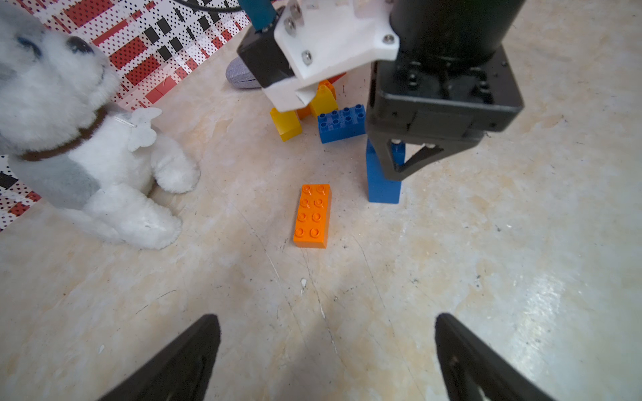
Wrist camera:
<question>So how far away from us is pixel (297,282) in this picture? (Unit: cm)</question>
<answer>Approximately 23 cm</answer>
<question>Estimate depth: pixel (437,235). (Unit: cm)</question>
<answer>Approximately 22 cm</answer>
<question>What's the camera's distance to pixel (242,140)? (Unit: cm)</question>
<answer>Approximately 34 cm</answer>
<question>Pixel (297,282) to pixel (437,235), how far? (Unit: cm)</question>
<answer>Approximately 15 cm</answer>
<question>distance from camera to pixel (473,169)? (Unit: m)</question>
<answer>Approximately 0.25 m</answer>
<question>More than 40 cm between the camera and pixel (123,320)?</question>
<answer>No</answer>
